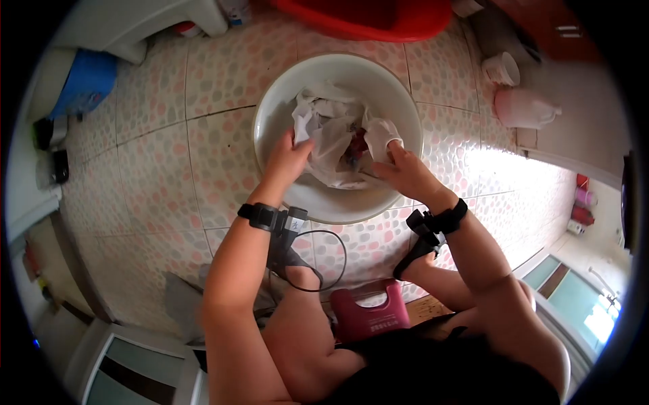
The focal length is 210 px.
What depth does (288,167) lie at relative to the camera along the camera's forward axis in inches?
11.95

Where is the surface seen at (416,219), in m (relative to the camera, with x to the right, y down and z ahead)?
(0.158, 0.026, 0.322)

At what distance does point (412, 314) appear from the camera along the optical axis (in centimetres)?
62.7

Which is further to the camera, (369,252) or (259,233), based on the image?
(369,252)

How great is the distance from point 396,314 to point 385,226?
10.30 inches

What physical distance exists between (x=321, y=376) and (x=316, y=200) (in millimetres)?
340

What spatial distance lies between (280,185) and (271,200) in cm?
2.6

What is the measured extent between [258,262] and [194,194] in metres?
0.332

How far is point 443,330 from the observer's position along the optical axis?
1.014 ft

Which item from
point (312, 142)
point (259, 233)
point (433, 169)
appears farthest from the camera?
point (433, 169)

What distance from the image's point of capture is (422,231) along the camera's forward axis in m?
0.318

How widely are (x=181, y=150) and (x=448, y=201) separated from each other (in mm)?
591

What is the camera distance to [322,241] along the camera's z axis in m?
0.562

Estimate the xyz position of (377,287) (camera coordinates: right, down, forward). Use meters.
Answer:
(0.187, 0.283, 0.639)

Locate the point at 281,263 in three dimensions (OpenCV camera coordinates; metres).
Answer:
(-0.101, 0.149, 0.495)

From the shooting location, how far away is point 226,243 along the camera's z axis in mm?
269

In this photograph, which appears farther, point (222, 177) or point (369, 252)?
point (369, 252)

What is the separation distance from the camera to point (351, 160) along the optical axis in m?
0.453

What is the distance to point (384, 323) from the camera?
472 millimetres

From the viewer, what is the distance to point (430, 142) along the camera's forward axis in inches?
20.48

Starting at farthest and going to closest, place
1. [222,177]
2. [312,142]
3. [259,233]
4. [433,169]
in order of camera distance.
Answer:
[433,169]
[222,177]
[312,142]
[259,233]

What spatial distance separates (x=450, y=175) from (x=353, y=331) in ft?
1.801
